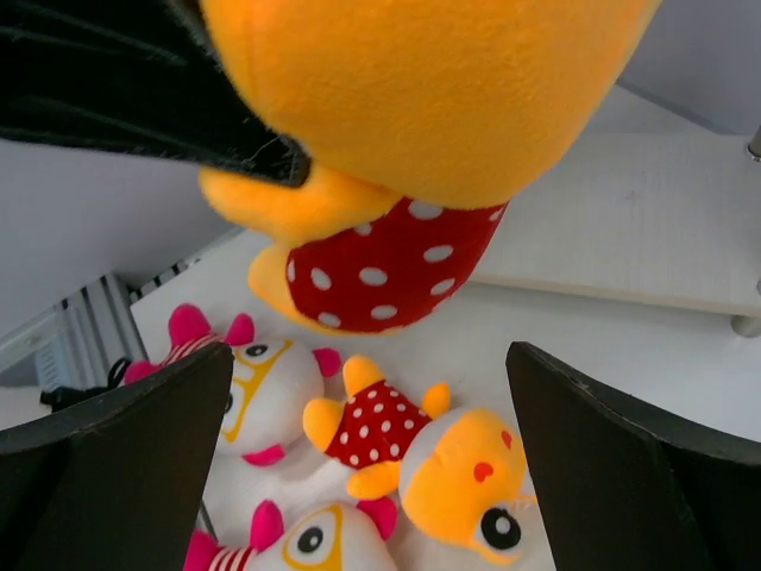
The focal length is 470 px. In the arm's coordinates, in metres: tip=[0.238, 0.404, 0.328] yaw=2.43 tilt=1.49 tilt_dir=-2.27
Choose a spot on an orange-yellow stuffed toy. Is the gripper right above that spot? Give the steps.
Orange-yellow stuffed toy: at (456, 466)
Spot straight below the gripper: (368, 352)
Offset right in the image ≈ 0.016 m
Offset up in the image ≈ 0.020 m, after correcting for the viewing angle (in raw pixels, the point is below the landing spot)
Image right, in the arm's axes = (cos(yaw), sin(yaw)) = (cos(2.43), sin(2.43)) = (-0.757, 0.653)
Image up, in the arm's axes = (-sin(yaw), cos(yaw)) = (-0.653, -0.757)
Move = offset right × image right + offset up × image up = 0.016 × (-0.757, 0.653) + 0.020 × (-0.653, -0.757) = (-0.025, -0.005) m
New position = tip + move = (0.238, 0.404) + (-0.025, -0.005) = (0.213, 0.399) m
Length of the move = √((-0.025)² + (-0.005)²) = 0.025 m
Lined up (within 0.02 m)? 0.025 ≥ 0.02, so no
